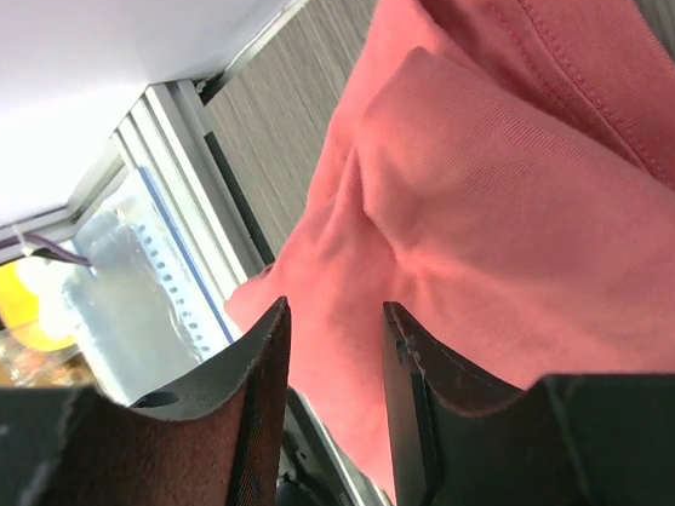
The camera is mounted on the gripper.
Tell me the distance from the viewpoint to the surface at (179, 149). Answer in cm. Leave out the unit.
30

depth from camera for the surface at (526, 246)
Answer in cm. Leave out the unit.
13

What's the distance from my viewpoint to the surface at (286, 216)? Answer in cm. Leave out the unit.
25

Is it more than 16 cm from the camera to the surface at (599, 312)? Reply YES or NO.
NO.

